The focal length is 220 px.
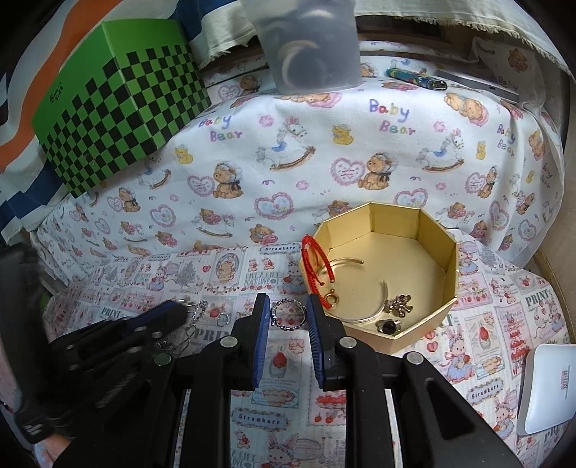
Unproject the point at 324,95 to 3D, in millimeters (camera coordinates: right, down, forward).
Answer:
(26, -104, 130)

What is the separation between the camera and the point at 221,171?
0.589ft

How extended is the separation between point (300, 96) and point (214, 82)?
15.2 centimetres

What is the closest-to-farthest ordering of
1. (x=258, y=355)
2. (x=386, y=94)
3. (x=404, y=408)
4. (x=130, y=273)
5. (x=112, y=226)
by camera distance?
1. (x=404, y=408)
2. (x=258, y=355)
3. (x=386, y=94)
4. (x=112, y=226)
5. (x=130, y=273)

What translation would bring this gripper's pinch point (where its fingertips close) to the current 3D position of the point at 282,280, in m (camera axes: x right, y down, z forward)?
(-0.007, 0.000, 0.077)

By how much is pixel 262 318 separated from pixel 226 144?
136mm

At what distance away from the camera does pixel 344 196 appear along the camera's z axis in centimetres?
19.1

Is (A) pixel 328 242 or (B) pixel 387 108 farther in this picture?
(A) pixel 328 242

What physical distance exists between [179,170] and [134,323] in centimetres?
13.7

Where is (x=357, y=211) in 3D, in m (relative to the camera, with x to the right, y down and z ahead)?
(0.063, -0.029, 0.194)

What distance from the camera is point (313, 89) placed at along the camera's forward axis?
13.8 centimetres

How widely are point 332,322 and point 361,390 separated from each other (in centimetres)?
4.2

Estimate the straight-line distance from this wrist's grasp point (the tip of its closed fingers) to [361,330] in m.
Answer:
0.05

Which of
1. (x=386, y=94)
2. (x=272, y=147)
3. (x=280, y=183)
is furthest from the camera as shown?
(x=280, y=183)

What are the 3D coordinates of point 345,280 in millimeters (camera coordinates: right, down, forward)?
(50, 33, 187)

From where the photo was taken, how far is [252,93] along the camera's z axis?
0.20 metres

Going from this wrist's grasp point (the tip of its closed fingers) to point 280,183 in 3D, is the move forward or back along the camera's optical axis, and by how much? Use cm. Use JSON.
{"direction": "forward", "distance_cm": 5.7}

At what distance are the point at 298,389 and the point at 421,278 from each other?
0.440 feet

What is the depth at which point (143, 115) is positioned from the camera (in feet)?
0.39

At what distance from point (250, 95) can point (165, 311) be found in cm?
21.6

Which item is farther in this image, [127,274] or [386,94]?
[127,274]

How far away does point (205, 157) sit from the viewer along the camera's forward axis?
0.17 metres

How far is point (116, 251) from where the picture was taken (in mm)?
283

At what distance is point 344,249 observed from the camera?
0.689ft

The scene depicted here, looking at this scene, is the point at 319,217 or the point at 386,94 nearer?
the point at 386,94

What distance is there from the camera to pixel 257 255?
23.2cm

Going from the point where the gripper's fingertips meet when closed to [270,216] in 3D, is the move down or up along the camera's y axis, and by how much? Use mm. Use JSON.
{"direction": "up", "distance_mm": 62}
